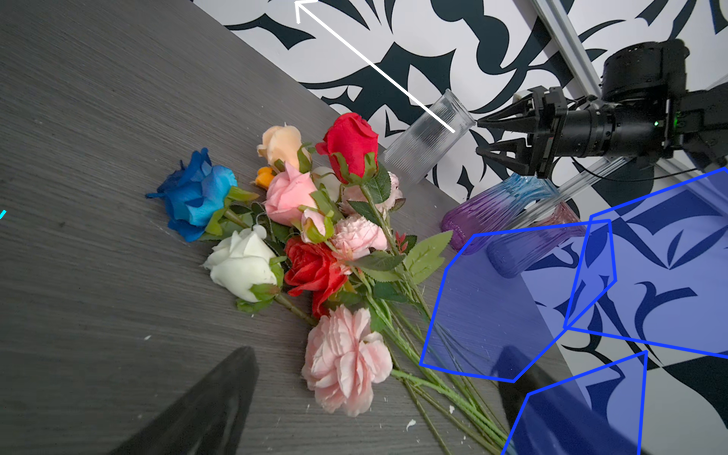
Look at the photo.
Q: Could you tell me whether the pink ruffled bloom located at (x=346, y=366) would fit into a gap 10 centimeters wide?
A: Yes
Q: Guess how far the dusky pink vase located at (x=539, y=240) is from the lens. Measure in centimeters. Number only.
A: 63.3
